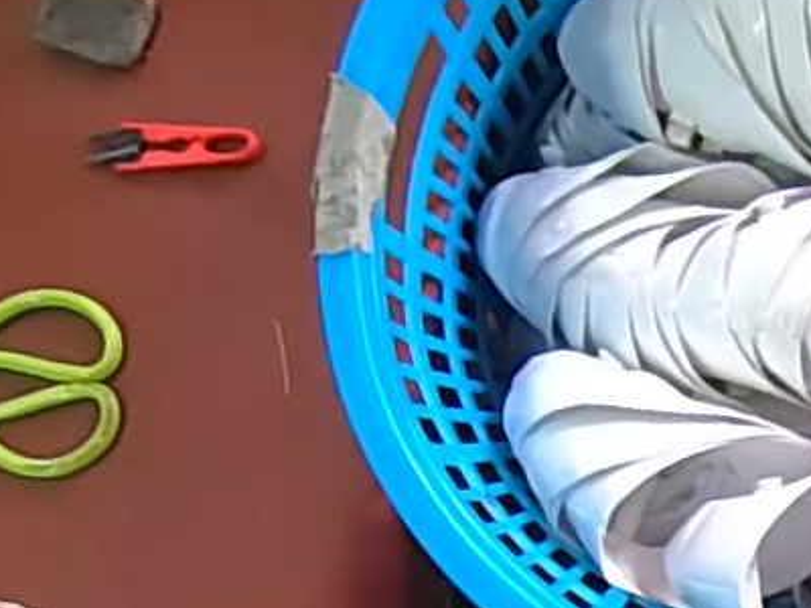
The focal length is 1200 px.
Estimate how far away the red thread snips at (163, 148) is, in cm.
65.4
